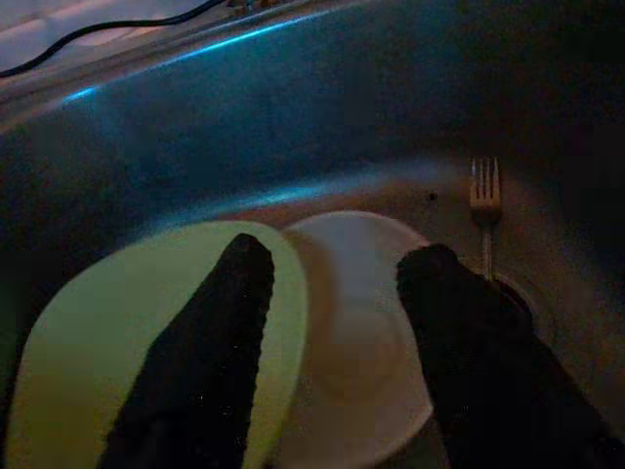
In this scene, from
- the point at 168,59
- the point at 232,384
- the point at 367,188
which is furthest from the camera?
the point at 367,188

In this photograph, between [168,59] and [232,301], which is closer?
[232,301]

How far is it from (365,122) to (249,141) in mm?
99

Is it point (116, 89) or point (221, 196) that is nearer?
point (116, 89)

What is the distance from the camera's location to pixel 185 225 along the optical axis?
1.217 ft

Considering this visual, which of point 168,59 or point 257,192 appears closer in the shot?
point 168,59

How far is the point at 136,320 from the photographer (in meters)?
0.270

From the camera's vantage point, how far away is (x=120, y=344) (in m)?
0.263

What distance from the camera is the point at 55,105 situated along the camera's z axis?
304 millimetres

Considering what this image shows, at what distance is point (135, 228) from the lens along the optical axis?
0.364 m

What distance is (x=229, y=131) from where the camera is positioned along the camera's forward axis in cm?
32.5

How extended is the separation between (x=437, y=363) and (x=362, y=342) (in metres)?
0.170

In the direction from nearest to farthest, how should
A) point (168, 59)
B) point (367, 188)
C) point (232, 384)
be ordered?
point (232, 384) < point (168, 59) < point (367, 188)

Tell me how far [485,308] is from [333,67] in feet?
0.851

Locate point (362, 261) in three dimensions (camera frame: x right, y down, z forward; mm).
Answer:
(36, 24, 265)

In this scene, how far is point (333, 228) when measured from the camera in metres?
0.276

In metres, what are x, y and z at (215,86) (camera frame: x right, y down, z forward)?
(-0.074, -0.109, 0.302)

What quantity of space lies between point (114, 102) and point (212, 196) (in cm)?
11.0

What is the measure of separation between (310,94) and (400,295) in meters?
0.242

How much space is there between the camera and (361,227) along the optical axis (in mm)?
271

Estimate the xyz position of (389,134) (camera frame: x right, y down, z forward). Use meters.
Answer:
(0.065, -0.076, 0.321)

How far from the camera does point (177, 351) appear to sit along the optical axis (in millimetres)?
65

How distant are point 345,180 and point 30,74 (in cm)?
30.0
